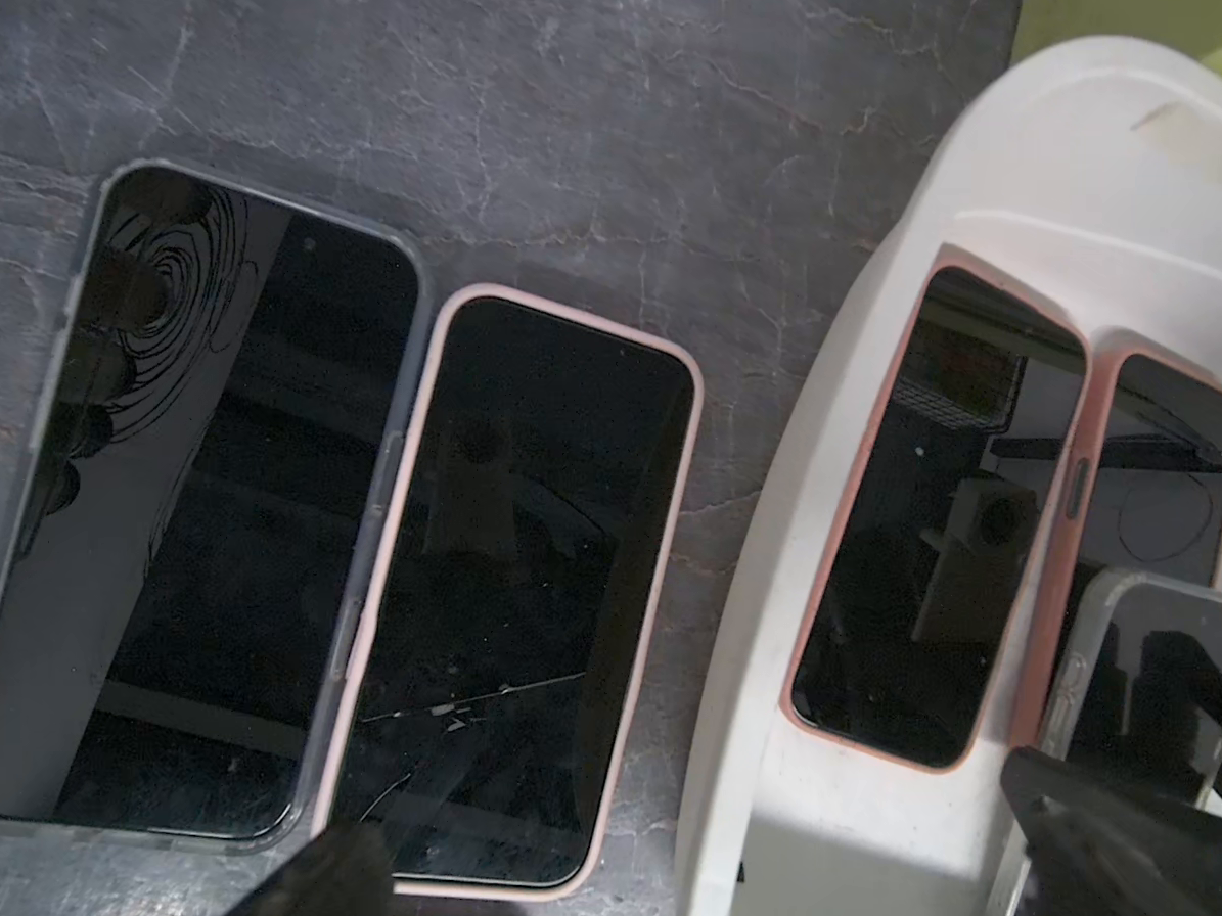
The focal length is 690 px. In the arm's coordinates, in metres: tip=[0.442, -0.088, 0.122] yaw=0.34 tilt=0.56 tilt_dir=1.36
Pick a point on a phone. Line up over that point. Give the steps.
Phone: at (501, 646)
Going straight down, the gripper lands at: (587, 647)
Error right in the image ≈ -0.023 m
Error up in the image ≈ 0.002 m
Image right, in the arm's axes = (cos(yaw), sin(yaw)) = (cos(0.34), sin(0.34)) = (0.943, 0.333)
Image up, in the arm's axes = (-sin(yaw), cos(yaw)) = (-0.333, 0.943)
Move = error right × image right + error up × image up = -0.023 × (0.943, 0.333) + 0.002 × (-0.333, 0.943) = (-0.022, -0.006) m
Target = tip + move = (0.442, -0.088) + (-0.022, -0.006) = (0.420, -0.094) m
Distance to move = √((-0.022)² + (-0.006)²) = 0.023 m
Lined up before the move (within 0.02 m)? 0.023 ≥ 0.02, so no
